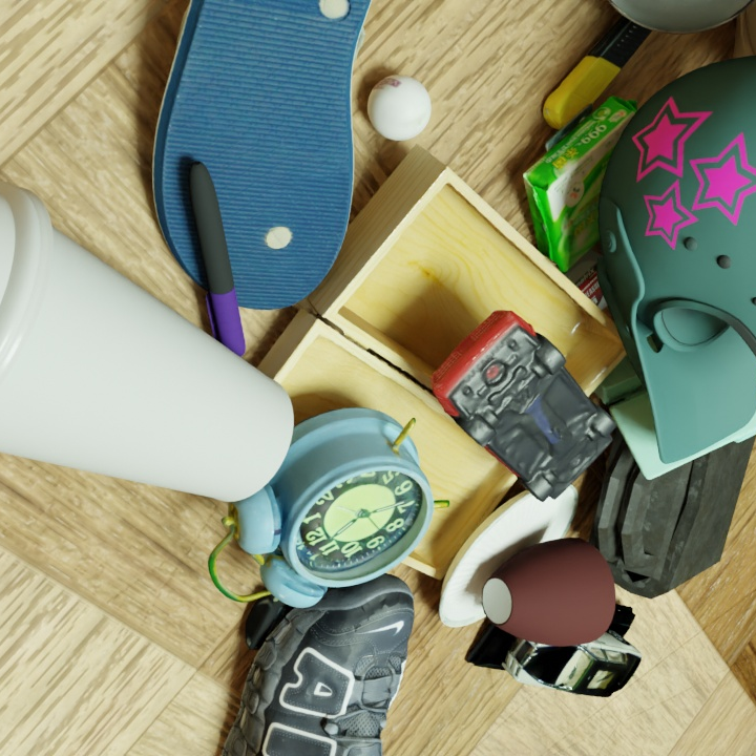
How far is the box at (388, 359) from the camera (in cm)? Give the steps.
Endpoints: (607, 317), (406, 565)
Physical size ≈ 22.8 cm
Size in pixels = √((607 - 406)² + (565 - 317)²) = 319 px
Focal length ≈ 960 px
Distance = focal length × physical size / size in pixels = 960 × 22.8 / 319 = 68.6 cm
